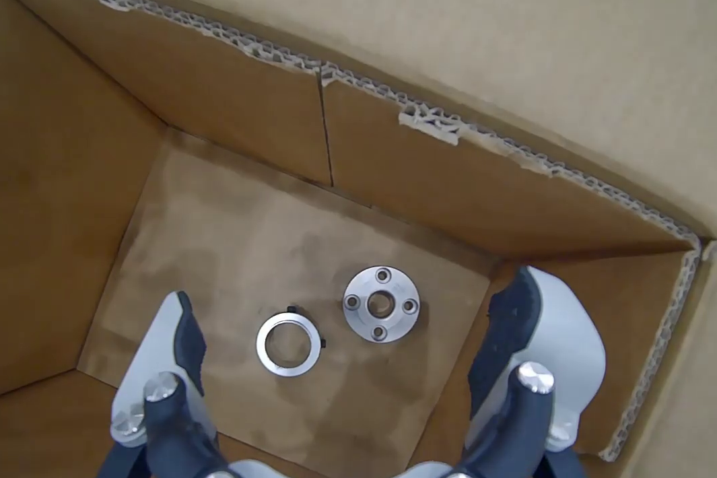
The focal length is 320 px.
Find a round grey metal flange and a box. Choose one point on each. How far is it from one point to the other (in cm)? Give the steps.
Round grey metal flange: pixel (380, 302), depth ≈ 24.3 cm
Box: pixel (242, 124), depth ≈ 18.5 cm
Difference in the image plane ≈ 13.8 cm
Depth difference = 24.3 - 18.5 = 5.8 cm
Distance = √(difference in the image plane² + depth difference²) = √(13.8² + 5.8²) = 15.0 cm
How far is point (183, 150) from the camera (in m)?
0.25
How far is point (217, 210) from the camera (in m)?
0.25
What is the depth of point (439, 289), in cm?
25.4
